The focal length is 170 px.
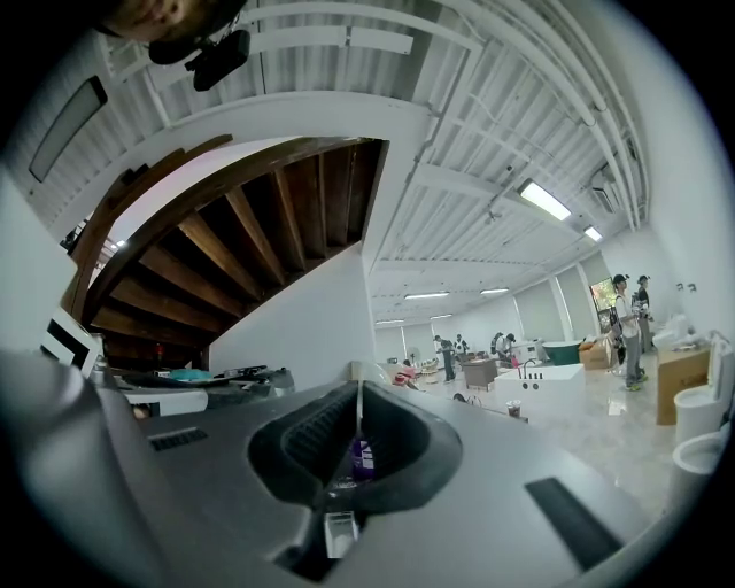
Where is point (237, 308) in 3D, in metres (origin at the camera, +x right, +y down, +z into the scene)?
(-1.205, 0.097, 1.447)

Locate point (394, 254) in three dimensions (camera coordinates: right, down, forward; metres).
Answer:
(0.491, -0.688, 2.652)

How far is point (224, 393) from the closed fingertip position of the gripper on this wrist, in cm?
61.5

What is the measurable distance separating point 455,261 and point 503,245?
0.95 metres

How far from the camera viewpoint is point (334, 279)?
6.238 ft

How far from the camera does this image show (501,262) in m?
3.20

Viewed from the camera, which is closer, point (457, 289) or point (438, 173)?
point (438, 173)

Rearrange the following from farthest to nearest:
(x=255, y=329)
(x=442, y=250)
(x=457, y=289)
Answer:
(x=457, y=289)
(x=442, y=250)
(x=255, y=329)

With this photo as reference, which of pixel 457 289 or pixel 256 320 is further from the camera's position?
pixel 457 289

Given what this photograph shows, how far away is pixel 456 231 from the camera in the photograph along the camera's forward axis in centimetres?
218.2

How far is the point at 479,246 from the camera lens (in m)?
2.59

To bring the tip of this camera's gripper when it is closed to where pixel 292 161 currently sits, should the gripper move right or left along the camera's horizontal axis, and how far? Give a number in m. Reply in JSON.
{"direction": "left", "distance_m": 0.350}

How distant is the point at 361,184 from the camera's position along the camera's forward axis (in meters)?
1.34

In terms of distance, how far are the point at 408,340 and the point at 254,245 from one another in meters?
5.12

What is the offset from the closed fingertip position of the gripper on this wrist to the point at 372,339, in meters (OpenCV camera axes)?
(0.108, 0.390, 1.721)

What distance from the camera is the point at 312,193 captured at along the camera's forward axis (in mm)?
1054

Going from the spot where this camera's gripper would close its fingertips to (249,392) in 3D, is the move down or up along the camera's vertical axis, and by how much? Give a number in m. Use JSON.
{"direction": "down", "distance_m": 0.280}

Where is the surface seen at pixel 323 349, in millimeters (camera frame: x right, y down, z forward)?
(-397, 514, 1665)

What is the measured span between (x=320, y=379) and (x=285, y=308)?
2.607ft

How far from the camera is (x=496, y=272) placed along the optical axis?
3592mm

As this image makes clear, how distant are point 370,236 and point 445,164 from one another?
1.00 m

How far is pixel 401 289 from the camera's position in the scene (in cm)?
406.1

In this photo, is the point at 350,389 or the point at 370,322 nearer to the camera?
the point at 350,389

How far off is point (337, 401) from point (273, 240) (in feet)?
4.80

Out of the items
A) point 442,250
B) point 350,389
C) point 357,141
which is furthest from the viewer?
point 442,250

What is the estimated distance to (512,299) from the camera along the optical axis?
4210 millimetres

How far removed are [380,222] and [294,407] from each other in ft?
5.68
